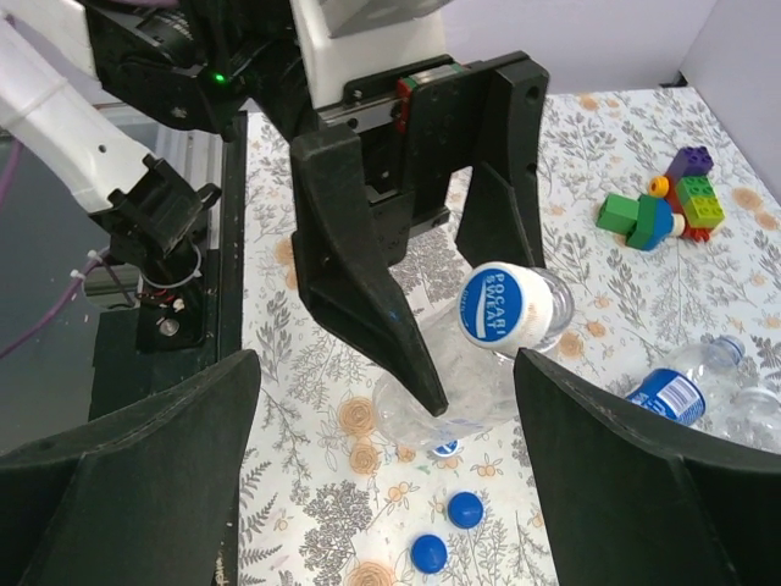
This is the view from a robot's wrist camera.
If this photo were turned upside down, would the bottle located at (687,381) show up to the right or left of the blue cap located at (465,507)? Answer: left
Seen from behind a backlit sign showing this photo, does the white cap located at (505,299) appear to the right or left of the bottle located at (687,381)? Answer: right
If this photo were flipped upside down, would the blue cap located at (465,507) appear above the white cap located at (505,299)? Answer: yes
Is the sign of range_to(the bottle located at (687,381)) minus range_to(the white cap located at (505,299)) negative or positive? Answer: positive
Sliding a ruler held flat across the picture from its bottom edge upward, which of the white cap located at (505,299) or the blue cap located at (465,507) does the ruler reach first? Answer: the blue cap
